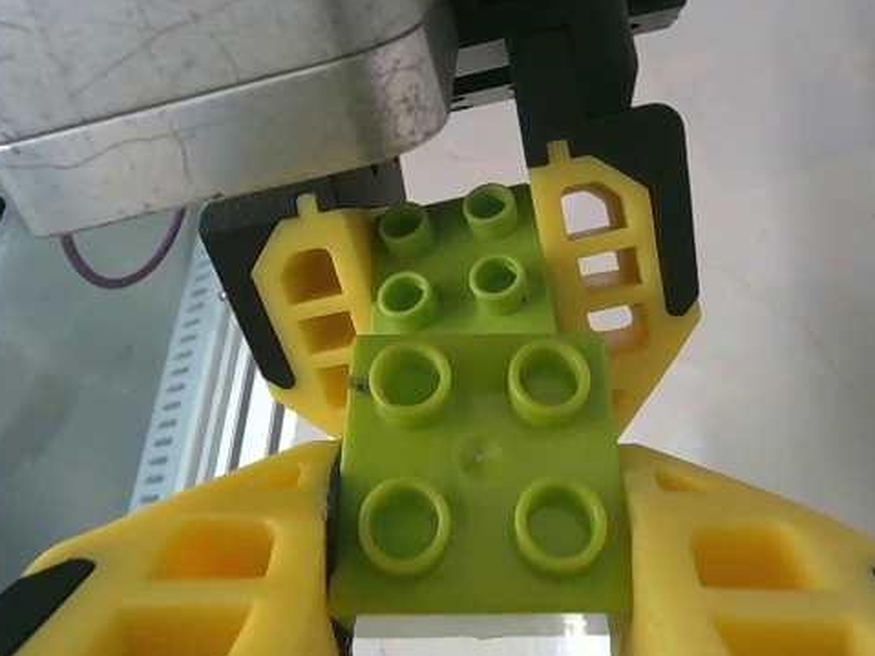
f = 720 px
**I'm curious how wide the green block at (483, 503) is.
A: 5 centimeters
B: 2 centimeters
C: 3 centimeters
D: 1 centimeter**
C: 3 centimeters

